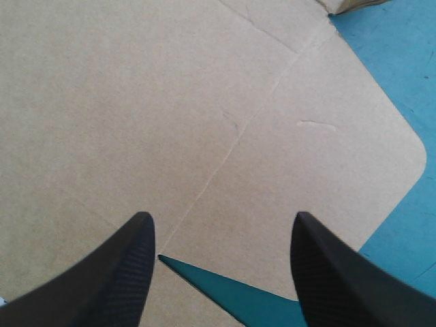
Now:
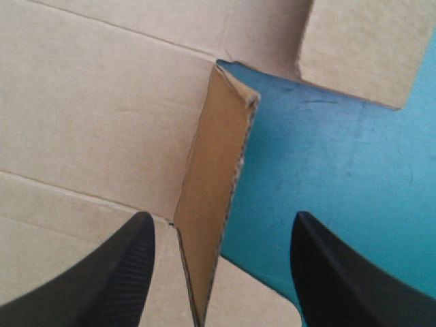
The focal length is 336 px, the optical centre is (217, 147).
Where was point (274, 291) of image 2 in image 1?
[414, 135]
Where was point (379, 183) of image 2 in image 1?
out of view
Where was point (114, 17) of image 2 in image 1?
out of view
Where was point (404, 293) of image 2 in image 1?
on the gripper
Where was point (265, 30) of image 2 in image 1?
out of view
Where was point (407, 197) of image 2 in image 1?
out of view
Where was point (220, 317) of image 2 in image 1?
[342, 148]
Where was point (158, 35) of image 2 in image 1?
out of view
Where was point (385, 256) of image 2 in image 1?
out of view
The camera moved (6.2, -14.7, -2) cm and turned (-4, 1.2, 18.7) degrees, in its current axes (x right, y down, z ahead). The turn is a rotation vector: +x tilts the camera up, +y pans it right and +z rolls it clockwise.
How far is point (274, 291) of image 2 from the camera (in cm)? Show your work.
Match in image 1: (414, 135)
Lens distortion: small
Without the rotation = (414, 135) rotated by (4, -1.2, -18.7) degrees = (389, 51)
Disparity in y = 51 − 291 = -240 px
Pixels from centre = 51 − 147 = -96 px
Depth = (focal length × move down − pixels from centre × move ahead) / disparity = (336 × (-14.7) − (-96) × (-2)) / (-240) = (-4939.2 − 192) / (-240) = -5131.2 / (-240) = 21.4 cm
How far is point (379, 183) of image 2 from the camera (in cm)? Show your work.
Match in image 1: out of view, so can't triangulate
Depth by eye ≈ 19.6 cm
